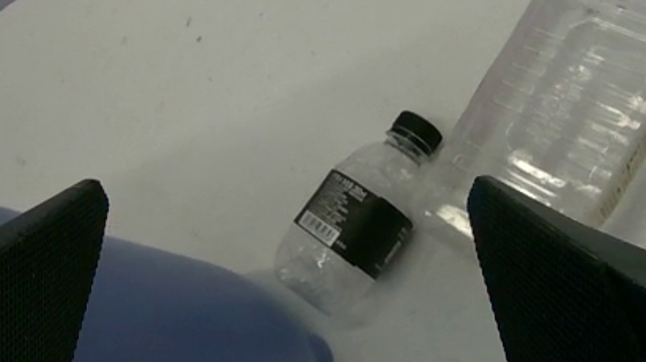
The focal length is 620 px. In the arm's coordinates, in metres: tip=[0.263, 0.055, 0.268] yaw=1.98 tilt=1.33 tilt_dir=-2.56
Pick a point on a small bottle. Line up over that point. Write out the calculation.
Small bottle: pixel (352, 227)
Going straight down, the gripper lands at: (554, 287)
Gap right in the image ≈ -0.095 m
Gap up in the image ≈ 0.035 m
Image right, in the arm's axes = (cos(yaw), sin(yaw)) = (cos(1.98), sin(1.98)) = (-0.398, 0.917)
Image up, in the arm's axes = (-sin(yaw), cos(yaw)) = (-0.917, -0.398)
Move = gap right * image right + gap up * image up = -0.095 * (-0.398, 0.917) + 0.035 * (-0.917, -0.398) = (0.006, -0.101) m
New position = tip + move = (0.263, 0.055) + (0.006, -0.101) = (0.269, -0.046) m
Distance to move = sqrt(0.006^2 + (-0.101)^2) = 0.101 m
Lined up before moving (within 0.02 m)? 0.101 >= 0.02, so no
